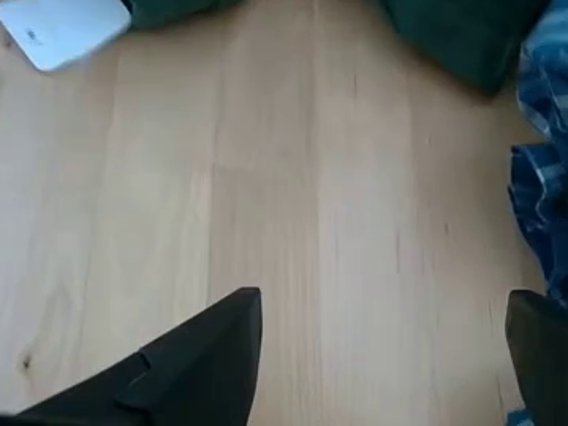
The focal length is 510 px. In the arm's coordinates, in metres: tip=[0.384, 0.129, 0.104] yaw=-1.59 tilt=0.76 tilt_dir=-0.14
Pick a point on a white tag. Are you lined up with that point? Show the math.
White tag: at (65, 13)
Going straight down, the gripper lands at: (331, 376)
Error right in the image ≈ -0.129 m
Error up in the image ≈ 0.161 m
Image right, in the arm's axes = (cos(yaw), sin(yaw)) = (cos(-1.59), sin(-1.59)) = (-0.019, -1.000)
Image up, in the arm's axes = (-sin(yaw), cos(yaw)) = (1.000, -0.019)
Move = error right * image right + error up * image up = -0.129 * (-0.019, -1.000) + 0.161 * (1.000, -0.019) = (0.163, 0.126) m
New position = tip + move = (0.384, 0.129) + (0.163, 0.126) = (0.547, 0.255) m
Length of the move = sqrt(0.163^2 + 0.126^2) = 0.206 m
Lined up (within 0.02 m)? 0.206 >= 0.02, so no
